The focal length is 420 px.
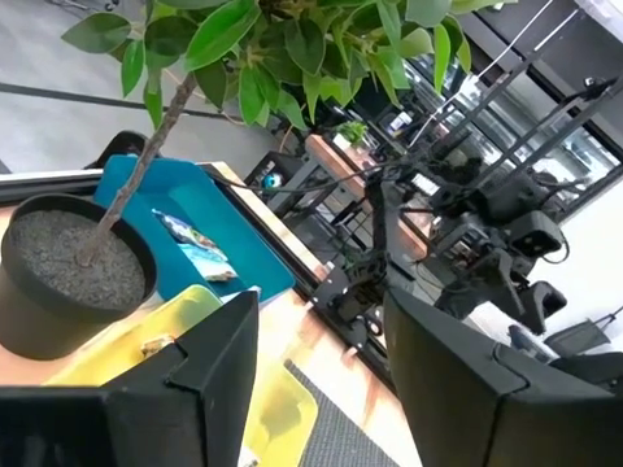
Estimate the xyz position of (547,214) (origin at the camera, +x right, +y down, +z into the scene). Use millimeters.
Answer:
(304, -24, 561)

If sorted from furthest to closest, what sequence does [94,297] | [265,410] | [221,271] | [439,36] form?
[221,271], [265,410], [94,297], [439,36]

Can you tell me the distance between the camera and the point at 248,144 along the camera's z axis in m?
3.941

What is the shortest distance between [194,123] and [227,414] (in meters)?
3.552

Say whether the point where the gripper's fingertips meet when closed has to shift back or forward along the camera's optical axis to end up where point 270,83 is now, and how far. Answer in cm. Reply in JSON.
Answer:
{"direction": "forward", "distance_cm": 10.7}

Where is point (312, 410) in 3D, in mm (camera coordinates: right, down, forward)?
(0, 185, 437)

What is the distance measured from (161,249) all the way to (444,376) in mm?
453

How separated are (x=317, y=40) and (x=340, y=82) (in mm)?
29

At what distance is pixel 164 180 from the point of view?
64.6 centimetres

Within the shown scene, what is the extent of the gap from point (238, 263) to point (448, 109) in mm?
3447

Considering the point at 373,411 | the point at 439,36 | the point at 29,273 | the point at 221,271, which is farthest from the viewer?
the point at 373,411

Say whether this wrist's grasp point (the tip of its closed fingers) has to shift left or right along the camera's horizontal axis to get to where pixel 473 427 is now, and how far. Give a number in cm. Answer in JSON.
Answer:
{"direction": "right", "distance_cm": 2.2}

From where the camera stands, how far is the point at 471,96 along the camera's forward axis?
3.687 m

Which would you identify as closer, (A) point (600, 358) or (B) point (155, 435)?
(B) point (155, 435)

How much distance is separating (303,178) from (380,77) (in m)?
1.892

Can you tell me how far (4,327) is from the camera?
30.7 centimetres

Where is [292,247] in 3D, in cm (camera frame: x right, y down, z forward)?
(-4.1, 2.8, 87.9)

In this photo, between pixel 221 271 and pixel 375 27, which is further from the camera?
pixel 221 271

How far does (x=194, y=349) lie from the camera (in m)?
0.070

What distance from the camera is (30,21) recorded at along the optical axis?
2.896 meters

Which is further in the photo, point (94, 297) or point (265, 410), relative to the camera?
point (265, 410)

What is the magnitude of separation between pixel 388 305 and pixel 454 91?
3985 millimetres

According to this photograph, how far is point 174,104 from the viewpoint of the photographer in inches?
10.51

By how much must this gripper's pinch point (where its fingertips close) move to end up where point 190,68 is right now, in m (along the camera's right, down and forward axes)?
(-0.052, -0.087, 0.058)

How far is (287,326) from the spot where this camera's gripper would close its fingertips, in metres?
0.551

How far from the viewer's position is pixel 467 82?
370.0 cm

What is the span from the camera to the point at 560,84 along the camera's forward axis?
3.627 metres
